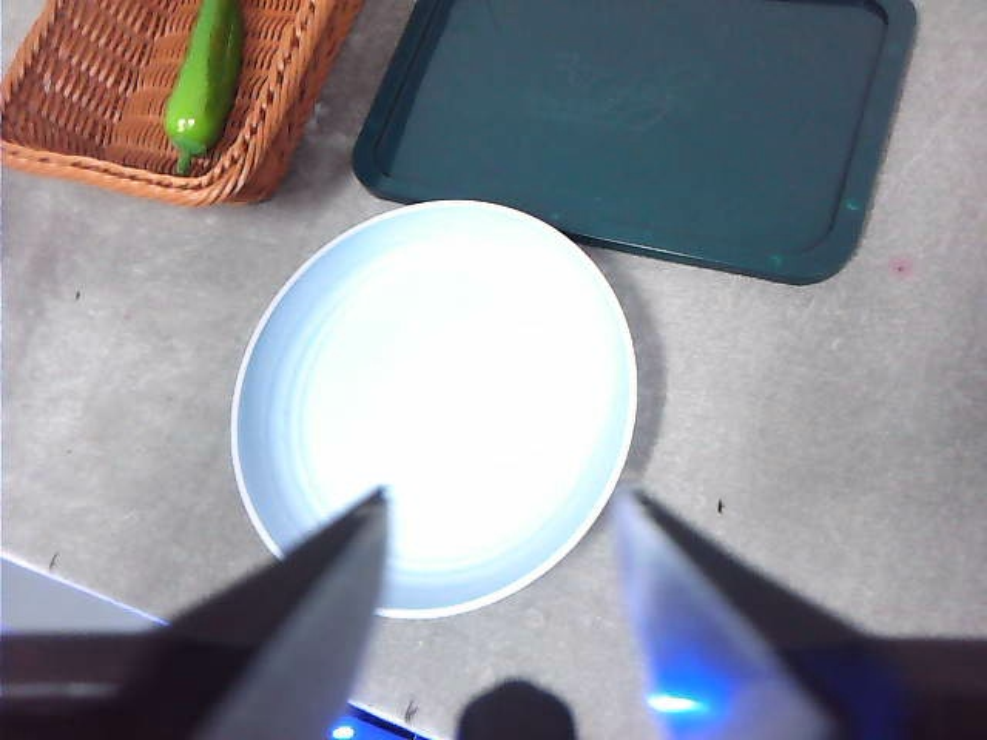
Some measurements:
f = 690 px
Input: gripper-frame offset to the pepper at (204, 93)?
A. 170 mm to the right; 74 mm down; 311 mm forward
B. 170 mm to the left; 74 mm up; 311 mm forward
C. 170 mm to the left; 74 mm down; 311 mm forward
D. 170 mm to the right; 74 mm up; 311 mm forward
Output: B. 170 mm to the left; 74 mm up; 311 mm forward
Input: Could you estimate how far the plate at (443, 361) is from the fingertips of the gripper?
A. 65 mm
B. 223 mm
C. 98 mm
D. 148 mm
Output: B. 223 mm
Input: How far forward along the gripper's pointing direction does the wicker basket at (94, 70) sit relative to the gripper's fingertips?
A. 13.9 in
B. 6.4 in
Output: A. 13.9 in
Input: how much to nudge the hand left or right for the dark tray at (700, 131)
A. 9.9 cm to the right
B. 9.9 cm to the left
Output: A. 9.9 cm to the right
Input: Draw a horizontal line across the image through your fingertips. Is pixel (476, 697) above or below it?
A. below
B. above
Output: A. below
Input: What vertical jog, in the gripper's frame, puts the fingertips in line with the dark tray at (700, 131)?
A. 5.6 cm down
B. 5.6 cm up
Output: B. 5.6 cm up
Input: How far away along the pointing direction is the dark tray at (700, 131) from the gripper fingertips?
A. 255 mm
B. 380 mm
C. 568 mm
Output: A. 255 mm
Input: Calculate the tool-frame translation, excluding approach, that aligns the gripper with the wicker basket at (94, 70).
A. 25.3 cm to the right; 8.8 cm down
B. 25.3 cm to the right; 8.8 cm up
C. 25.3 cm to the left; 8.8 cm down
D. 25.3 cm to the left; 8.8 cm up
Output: D. 25.3 cm to the left; 8.8 cm up
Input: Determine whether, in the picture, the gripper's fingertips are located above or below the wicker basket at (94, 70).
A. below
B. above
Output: A. below
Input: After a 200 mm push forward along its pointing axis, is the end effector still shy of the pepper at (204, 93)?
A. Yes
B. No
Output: A. Yes
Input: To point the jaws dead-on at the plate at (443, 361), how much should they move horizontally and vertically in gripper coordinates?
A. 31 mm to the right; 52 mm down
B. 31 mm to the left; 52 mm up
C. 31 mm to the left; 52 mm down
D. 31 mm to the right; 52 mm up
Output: C. 31 mm to the left; 52 mm down
